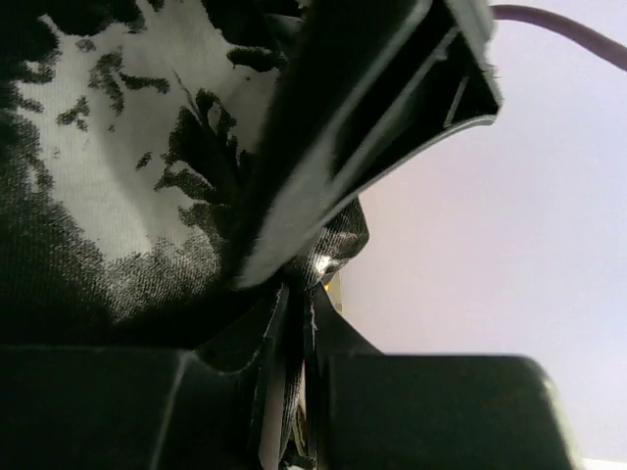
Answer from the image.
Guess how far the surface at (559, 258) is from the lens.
~571 millimeters
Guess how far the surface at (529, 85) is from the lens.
~542 millimeters
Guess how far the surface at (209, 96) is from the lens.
~131 millimeters
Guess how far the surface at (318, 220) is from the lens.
~108 millimeters
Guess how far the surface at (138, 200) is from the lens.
~120 millimeters
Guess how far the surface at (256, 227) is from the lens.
~88 millimeters
